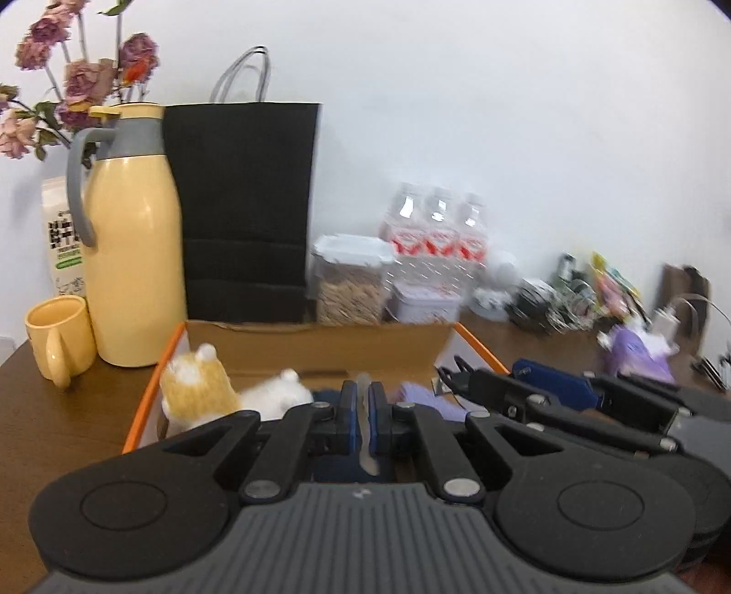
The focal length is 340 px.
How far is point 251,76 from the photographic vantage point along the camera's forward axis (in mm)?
458

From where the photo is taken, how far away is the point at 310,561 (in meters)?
0.04

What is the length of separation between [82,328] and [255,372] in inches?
9.23

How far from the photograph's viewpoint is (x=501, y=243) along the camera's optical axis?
2.154ft

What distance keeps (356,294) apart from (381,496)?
44.3 cm

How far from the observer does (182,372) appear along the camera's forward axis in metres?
0.21

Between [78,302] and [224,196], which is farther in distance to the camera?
[224,196]

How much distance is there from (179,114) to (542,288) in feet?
2.37

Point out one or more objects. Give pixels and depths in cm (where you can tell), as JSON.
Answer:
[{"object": "white plush toy", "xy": [277, 397], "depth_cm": 26.6}, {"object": "yellow mug", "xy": [59, 336]}, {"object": "yellow thermos", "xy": [133, 237], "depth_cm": 30.7}, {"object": "yellow plush toy", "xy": [194, 395], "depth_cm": 21.1}]

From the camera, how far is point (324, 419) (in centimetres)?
9.9

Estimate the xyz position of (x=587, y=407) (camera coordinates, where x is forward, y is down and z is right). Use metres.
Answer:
(0.142, 0.052, 0.115)

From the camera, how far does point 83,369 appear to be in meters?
0.32

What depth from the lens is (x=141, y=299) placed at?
0.34 m

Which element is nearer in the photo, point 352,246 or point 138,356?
point 138,356

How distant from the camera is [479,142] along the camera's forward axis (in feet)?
1.85

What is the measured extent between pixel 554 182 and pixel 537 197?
59 millimetres

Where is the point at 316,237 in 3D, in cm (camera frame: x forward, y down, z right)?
(59.4, -12.0, -8.4)

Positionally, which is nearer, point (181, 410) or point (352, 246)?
point (181, 410)
